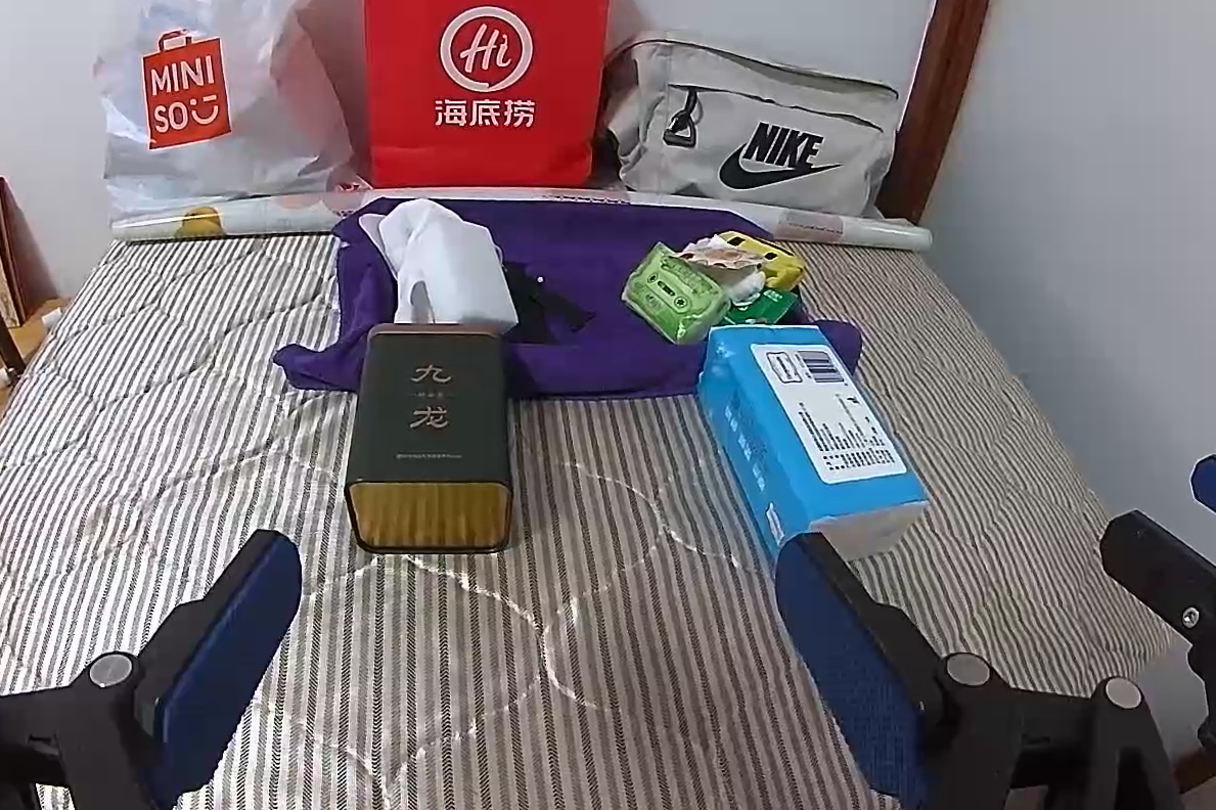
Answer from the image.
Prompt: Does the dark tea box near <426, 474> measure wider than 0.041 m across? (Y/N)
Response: Y

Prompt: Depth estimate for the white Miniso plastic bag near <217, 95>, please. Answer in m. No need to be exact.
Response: Along the camera's viewing axis, the white Miniso plastic bag near <217, 95> is 0.46 m out.

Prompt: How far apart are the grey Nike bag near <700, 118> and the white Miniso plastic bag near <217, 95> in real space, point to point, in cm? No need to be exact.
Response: The white Miniso plastic bag near <217, 95> lies at a distance from the grey Nike bag near <700, 118> of about 46 cm.

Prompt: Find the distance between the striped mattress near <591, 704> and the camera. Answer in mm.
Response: In camera coordinates, the striped mattress near <591, 704> has a depth of 268 mm.

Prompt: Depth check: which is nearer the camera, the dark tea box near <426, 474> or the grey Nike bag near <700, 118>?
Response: Of the dark tea box near <426, 474> and the grey Nike bag near <700, 118>, the camera is closer to the dark tea box.

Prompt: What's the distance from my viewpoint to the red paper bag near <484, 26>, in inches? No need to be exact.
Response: From where the picture was taken, the red paper bag near <484, 26> is about 20 in away.

